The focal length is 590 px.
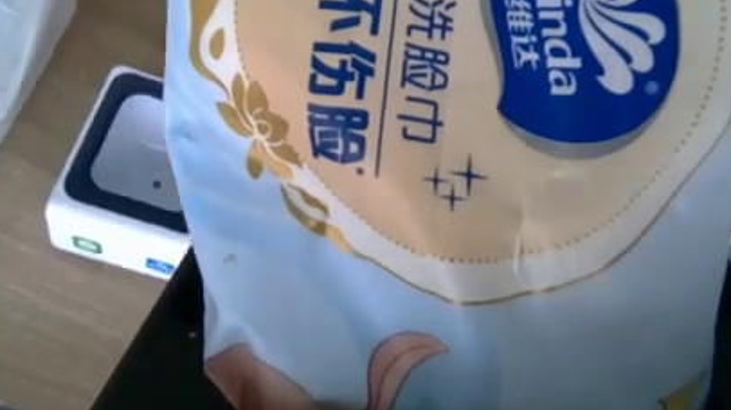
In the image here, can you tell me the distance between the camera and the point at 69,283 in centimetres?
37.9

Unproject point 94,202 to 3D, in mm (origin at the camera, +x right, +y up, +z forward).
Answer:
(-167, 2, 368)

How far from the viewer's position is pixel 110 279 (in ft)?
1.274

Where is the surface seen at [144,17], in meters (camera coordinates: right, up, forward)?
(-0.166, 0.143, 0.440)

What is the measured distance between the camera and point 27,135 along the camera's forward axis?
15.70 inches

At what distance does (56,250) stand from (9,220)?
3.5 cm

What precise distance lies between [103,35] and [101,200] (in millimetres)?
139

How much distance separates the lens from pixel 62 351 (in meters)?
0.359

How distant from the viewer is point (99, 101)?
1.279 ft

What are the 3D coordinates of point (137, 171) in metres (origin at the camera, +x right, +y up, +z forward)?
(-0.146, 0.022, 0.382)

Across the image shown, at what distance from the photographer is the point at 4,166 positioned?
15.36 inches

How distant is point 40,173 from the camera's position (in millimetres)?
395

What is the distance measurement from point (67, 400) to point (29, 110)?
7.63 inches

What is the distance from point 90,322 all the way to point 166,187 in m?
0.094

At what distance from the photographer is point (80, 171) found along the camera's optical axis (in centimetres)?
37.2

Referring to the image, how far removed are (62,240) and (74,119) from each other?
0.086 m

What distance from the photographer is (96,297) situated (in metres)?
0.379

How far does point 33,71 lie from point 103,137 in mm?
68
